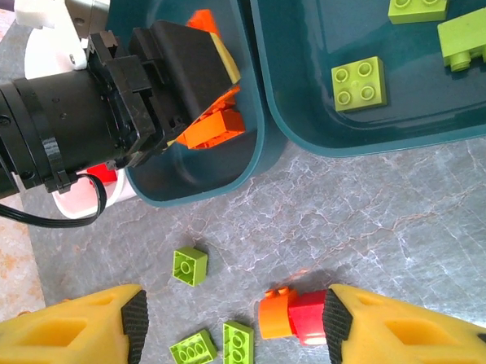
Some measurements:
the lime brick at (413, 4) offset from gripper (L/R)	Right: 11.2 cm
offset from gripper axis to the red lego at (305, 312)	Right: 5.7 cm, down: 13.2 cm
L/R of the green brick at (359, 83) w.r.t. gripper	Right
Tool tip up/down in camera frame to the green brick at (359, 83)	Up
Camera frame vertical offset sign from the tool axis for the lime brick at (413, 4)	Up
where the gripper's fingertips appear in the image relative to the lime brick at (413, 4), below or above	Below
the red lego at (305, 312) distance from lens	25.1 cm
